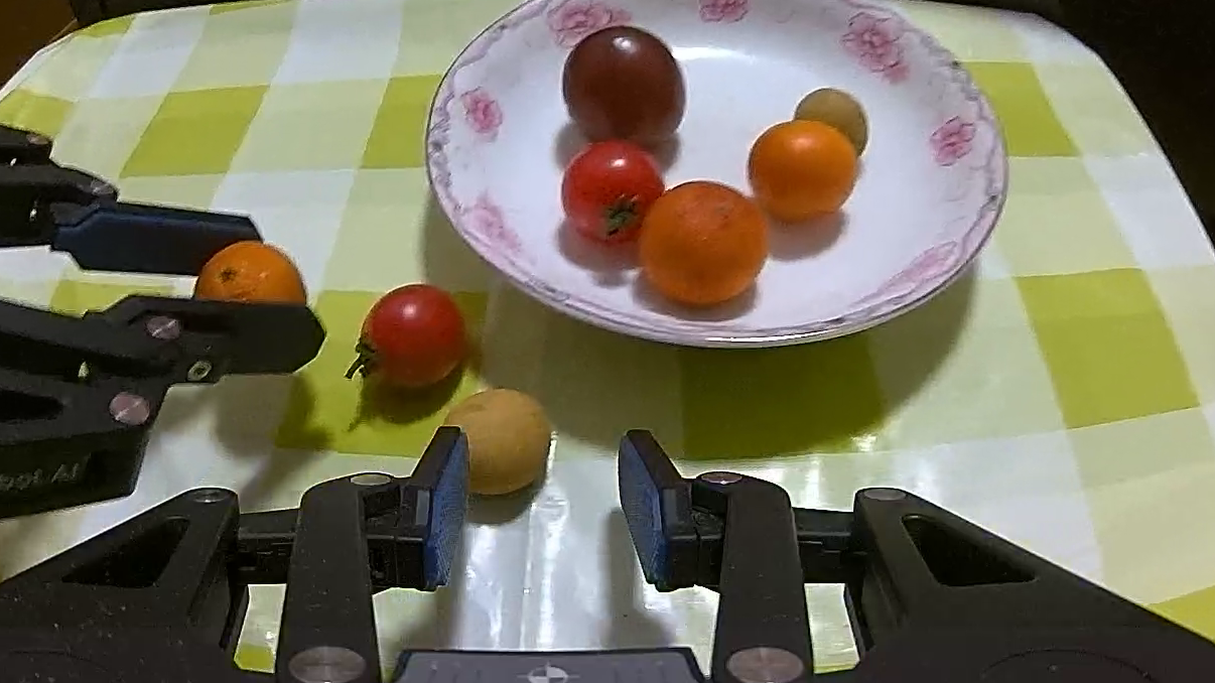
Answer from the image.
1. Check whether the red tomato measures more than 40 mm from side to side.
no
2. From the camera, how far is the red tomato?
192 mm
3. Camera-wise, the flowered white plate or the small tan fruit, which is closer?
the small tan fruit
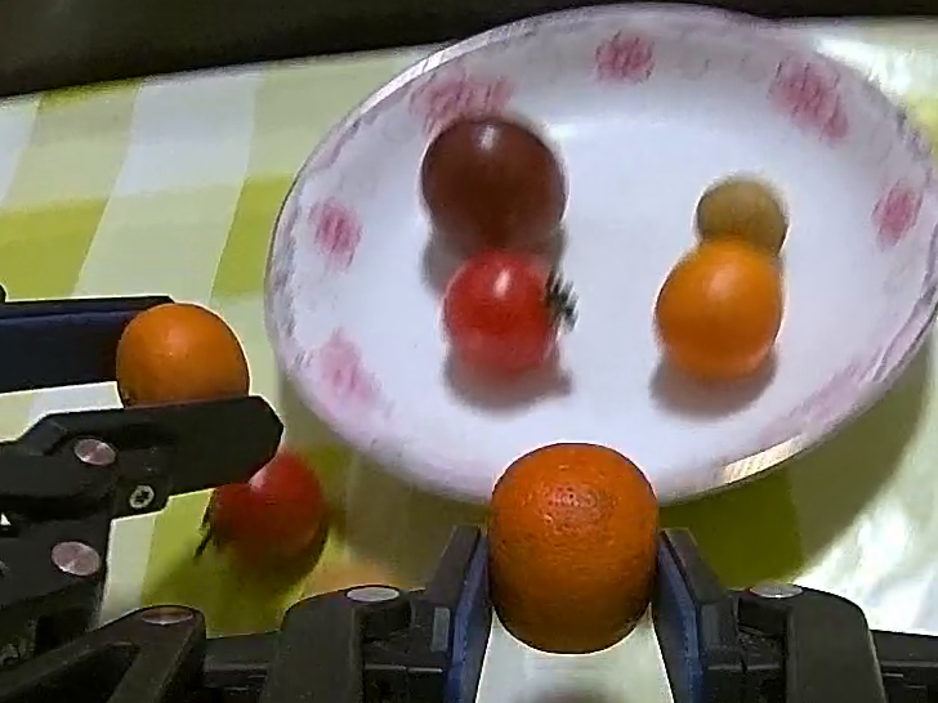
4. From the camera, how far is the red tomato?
232 mm
